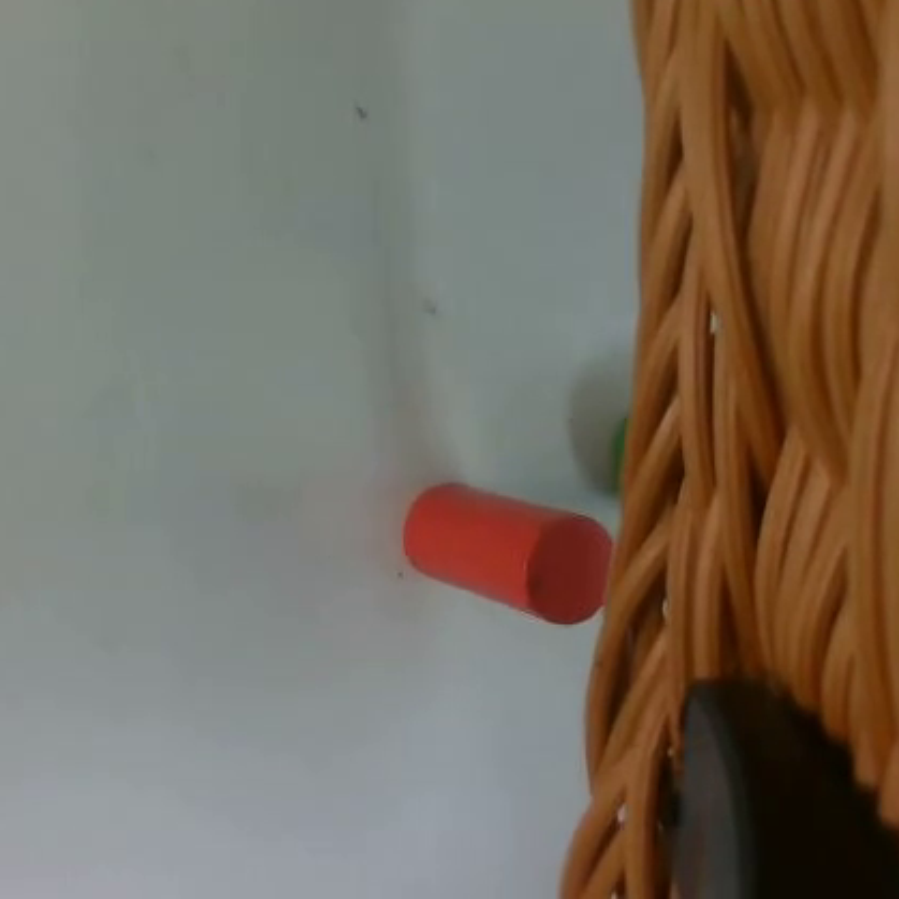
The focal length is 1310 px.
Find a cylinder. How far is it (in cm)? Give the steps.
Pixel: (507, 552)
Endpoints: (493, 600), (519, 500)
Apparent span = √((519 − 493)² + (600 − 500)²) = 103 px
Actual span ≈ 2.8 cm
Distance = focal length × actual span / apparent span = 1310 × 2.8 / 103 = 35.6 cm
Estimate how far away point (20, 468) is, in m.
0.339
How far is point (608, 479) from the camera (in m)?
0.425
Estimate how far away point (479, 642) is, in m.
0.407
